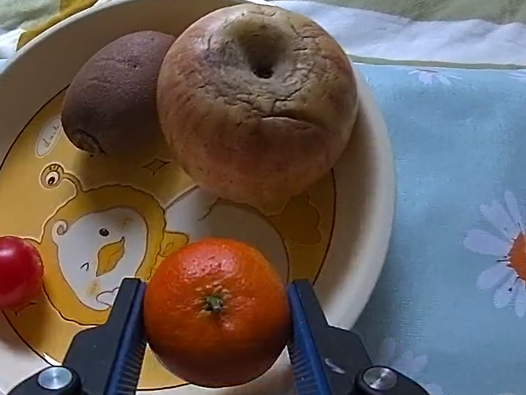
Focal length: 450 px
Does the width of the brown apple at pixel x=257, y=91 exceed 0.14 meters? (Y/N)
N
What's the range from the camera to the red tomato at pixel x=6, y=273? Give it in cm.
16.2
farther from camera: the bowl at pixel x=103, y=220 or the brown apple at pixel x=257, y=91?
bowl
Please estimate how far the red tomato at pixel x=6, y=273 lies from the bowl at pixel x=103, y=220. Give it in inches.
2.0
